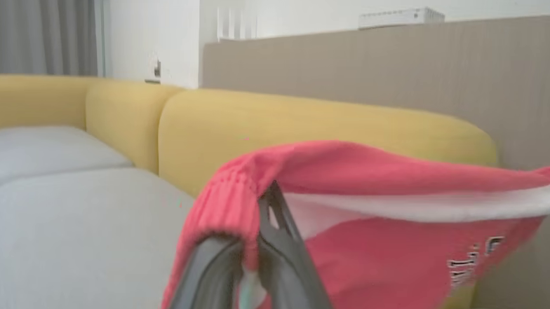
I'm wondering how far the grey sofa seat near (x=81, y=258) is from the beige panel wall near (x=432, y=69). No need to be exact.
approx. 90 centimeters
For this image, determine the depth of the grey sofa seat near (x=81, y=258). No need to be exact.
approx. 64 centimeters
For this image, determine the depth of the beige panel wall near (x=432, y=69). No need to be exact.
approx. 87 centimeters
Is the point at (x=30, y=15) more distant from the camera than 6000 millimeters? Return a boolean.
false
